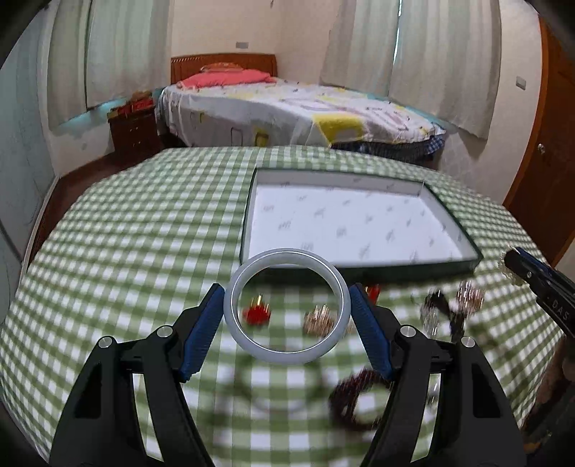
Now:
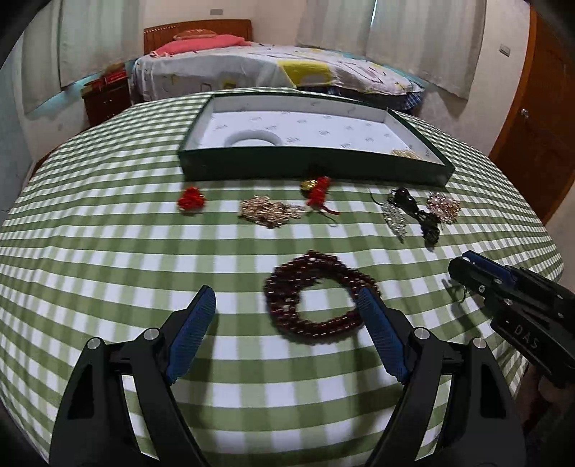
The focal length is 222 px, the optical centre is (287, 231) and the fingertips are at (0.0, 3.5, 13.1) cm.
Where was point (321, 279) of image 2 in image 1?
[372, 386]
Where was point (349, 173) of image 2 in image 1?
[396, 278]
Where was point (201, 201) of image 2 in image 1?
[267, 315]
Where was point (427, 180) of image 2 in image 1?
[459, 270]
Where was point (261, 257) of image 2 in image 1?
[325, 370]
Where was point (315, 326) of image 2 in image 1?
[367, 425]
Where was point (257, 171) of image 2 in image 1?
[316, 280]
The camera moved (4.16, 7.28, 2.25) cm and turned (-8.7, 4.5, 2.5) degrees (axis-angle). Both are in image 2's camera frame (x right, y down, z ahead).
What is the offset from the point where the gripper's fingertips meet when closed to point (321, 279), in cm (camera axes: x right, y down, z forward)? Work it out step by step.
Same point in image 1: (372, 386)
Lens distortion: too large to triangulate
Estimated depth ≈ 14.7 cm
Right of the camera = (x − centre x) × depth / focal length = (321 − 287) × 14.7 / 222 = 2.3 cm
Down from the camera = (y − centre y) × depth / focal length = (279 − 231) × 14.7 / 222 = 3.2 cm
From the fingertips = (right, down, depth) − fingertips = (2.3, 3.2, 14.7) − (0.0, 3.5, 13.1) = (2.3, -0.3, 1.6) cm
Is that point where the fingertips would close? no
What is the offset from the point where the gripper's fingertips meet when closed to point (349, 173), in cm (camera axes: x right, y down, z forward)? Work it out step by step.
Same point in image 1: (396, 278)
Lens distortion: too large to triangulate
Estimated depth ≈ 22.0 cm
Right of the camera ≈ 6.5 cm
Down from the camera ≈ -6.1 cm
From the fingertips = (right, down, depth) − fingertips = (6.5, -6.1, 22.0) − (0.0, 3.5, 13.1) = (6.5, -9.6, 8.9) cm
Is that point where the fingertips would close? no
